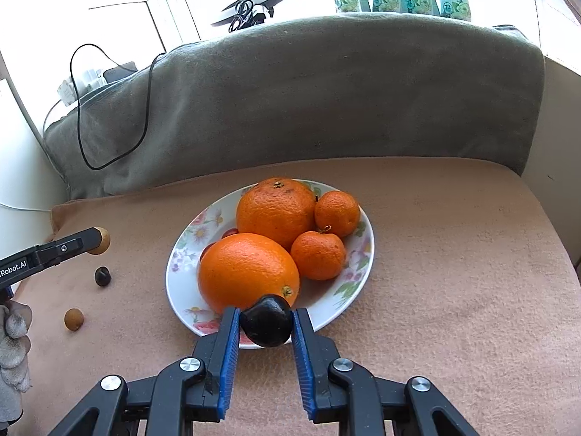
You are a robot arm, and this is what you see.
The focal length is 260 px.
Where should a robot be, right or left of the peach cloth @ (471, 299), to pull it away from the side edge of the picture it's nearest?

left

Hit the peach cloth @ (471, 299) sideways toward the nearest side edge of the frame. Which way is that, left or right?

right

